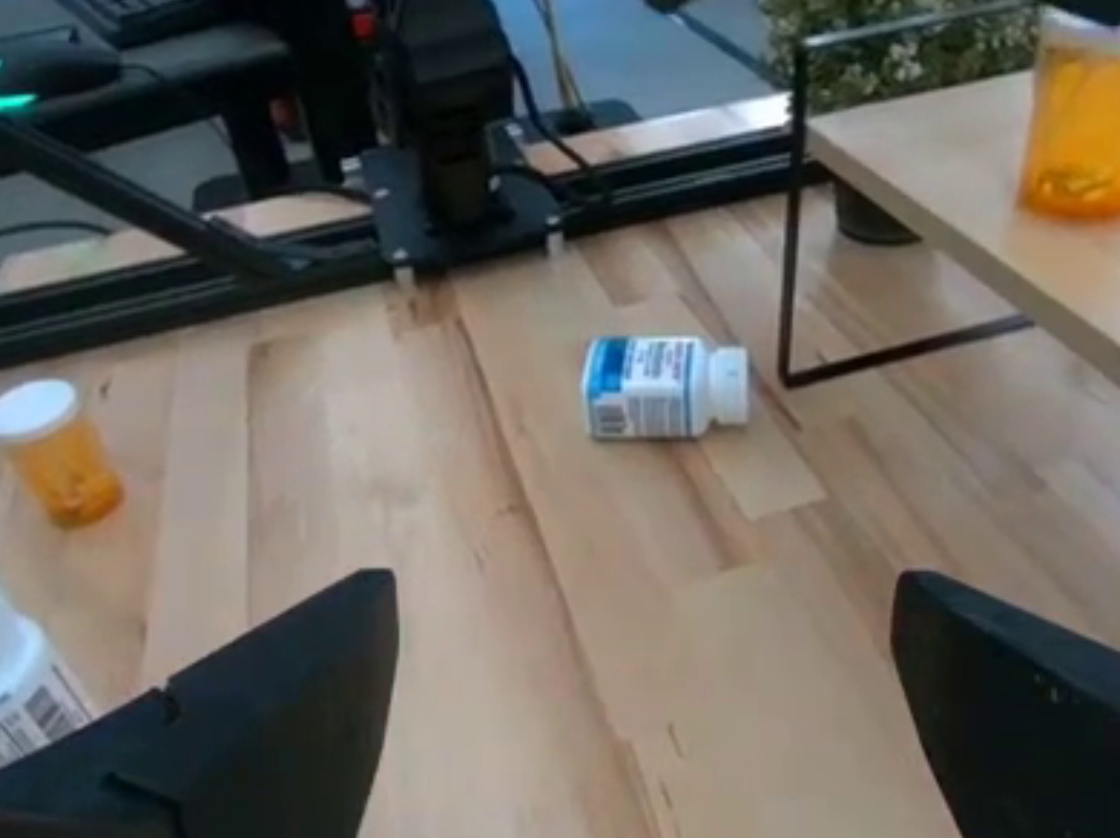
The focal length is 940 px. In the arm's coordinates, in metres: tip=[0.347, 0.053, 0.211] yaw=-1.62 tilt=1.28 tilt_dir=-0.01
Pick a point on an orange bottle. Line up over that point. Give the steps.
Orange bottle: pixel (1092, 99)
Where the gripper would land: below the image
Error right in the image: about 0.154 m
Error up in the image: about 0.230 m
Image right, in the arm's axes = (cos(yaw), sin(yaw)) = (cos(-1.62), sin(-1.62)) = (-0.049, -0.999)
Image up, in the arm's axes = (-sin(yaw), cos(yaw)) = (0.999, -0.049)
Move = error right * image right + error up * image up = 0.154 * (-0.049, -0.999) + 0.230 * (0.999, -0.049) = (0.222, -0.165) m
New position = tip + move = (0.347, 0.053) + (0.222, -0.165) = (0.569, -0.112) m
Distance to move = sqrt(0.222^2 + (-0.165)^2) = 0.277 m
Lined up before the move (within 0.02 m)? 0.277 >= 0.02, so no
